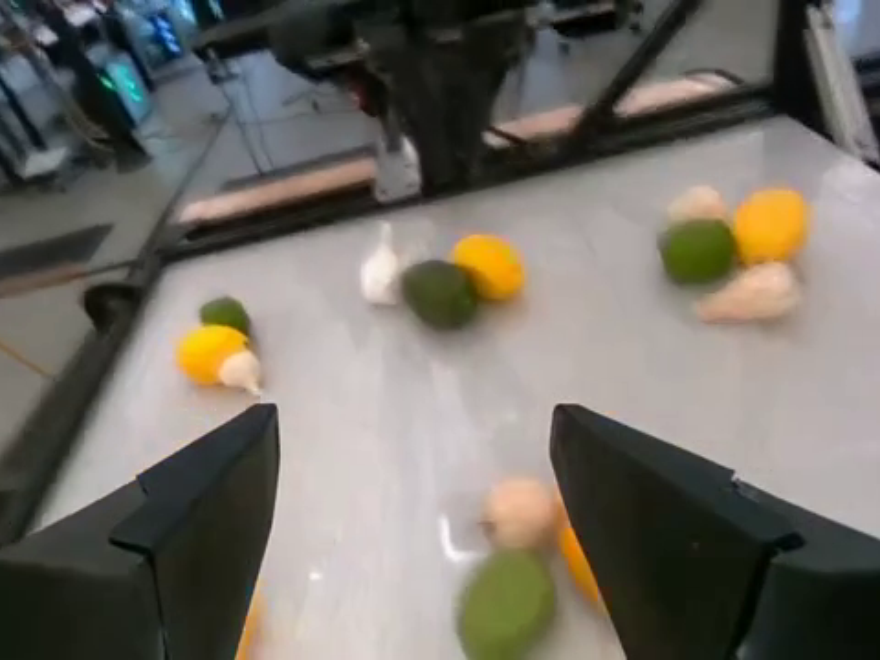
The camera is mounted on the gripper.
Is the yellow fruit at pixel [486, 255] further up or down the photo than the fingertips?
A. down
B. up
B. up
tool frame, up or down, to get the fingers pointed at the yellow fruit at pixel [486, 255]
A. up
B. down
B. down
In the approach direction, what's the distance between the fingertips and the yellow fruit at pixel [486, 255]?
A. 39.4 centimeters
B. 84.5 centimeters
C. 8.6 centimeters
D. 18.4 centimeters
A. 39.4 centimeters
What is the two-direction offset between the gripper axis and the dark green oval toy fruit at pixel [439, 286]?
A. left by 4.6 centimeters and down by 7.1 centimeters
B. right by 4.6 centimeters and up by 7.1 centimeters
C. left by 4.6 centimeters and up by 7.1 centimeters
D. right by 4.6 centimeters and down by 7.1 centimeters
D. right by 4.6 centimeters and down by 7.1 centimeters
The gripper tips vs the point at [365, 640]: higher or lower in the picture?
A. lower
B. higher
B. higher
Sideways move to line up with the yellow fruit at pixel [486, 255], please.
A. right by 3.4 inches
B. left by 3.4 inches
A. right by 3.4 inches
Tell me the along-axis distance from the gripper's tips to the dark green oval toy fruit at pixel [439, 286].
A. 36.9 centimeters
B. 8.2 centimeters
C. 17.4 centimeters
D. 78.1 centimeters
A. 36.9 centimeters
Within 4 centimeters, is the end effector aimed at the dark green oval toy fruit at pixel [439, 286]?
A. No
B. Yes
A. No
